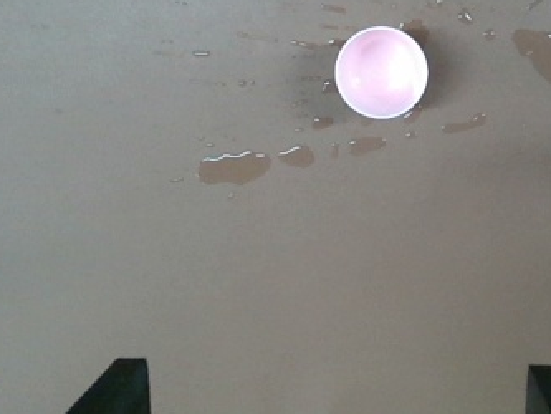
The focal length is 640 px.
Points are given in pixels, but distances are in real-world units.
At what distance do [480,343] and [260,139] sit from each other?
1.039 ft

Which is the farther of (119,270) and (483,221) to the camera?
(119,270)

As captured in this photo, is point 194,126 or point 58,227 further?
point 58,227

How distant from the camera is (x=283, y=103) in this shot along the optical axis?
0.627m

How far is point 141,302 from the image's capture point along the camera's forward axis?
71.8 cm

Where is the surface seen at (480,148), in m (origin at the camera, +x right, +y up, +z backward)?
(0.202, 0.057, -0.608)

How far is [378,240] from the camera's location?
0.655m

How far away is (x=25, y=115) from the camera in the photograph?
0.672 meters

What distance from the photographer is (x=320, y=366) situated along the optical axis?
0.709 m

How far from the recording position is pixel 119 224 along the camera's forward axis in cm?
69.4

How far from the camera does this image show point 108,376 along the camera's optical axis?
14.7cm

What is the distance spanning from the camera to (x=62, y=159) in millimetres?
682

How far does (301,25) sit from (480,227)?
26.8 centimetres

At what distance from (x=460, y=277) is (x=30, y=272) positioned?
451 millimetres

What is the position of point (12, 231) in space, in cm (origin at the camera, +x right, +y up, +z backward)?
(-26.7, -2.3, -71.5)

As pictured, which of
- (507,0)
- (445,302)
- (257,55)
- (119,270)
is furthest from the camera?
(119,270)

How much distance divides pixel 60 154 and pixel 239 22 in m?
0.227

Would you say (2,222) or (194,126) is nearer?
(194,126)

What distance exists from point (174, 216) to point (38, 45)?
20.9cm

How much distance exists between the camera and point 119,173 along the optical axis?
676 mm

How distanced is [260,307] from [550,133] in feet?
1.142

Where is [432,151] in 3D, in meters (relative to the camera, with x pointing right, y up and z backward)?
(0.155, 0.054, -0.617)

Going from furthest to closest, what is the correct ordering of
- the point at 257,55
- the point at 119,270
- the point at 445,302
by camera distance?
1. the point at 119,270
2. the point at 445,302
3. the point at 257,55
